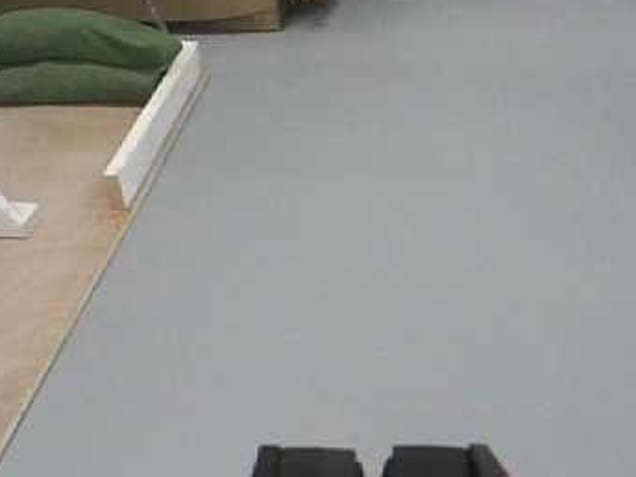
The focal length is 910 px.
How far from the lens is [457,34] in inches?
100.98

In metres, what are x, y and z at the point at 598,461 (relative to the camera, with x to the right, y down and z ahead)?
(0.396, 0.316, 1.265)

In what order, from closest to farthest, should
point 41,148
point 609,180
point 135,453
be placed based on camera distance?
point 135,453 → point 609,180 → point 41,148

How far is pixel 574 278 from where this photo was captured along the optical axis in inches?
63.48

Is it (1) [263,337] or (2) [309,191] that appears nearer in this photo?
(1) [263,337]

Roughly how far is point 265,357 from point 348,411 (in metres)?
0.186

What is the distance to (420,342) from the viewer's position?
4.901 ft

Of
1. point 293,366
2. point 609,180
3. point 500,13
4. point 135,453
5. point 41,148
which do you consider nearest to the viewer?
point 135,453

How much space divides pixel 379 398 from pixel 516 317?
0.302 meters

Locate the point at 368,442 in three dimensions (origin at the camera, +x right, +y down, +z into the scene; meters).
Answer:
(0.074, 0.299, 1.319)

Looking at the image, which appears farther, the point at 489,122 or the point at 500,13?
the point at 500,13

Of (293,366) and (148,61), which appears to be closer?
(293,366)

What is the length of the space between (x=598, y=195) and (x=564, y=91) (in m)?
0.489

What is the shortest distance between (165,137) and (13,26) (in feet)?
1.571

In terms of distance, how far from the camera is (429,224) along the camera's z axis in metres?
1.782

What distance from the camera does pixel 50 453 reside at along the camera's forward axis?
1348mm

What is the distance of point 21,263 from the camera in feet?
5.665

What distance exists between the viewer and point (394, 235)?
1.759 metres

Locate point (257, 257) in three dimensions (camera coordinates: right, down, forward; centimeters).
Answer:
(-11.2, 3.7, 172.2)

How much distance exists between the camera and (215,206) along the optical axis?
188.3 cm

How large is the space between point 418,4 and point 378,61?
0.427 m

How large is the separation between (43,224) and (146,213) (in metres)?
0.198

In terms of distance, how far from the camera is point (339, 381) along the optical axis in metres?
1.433
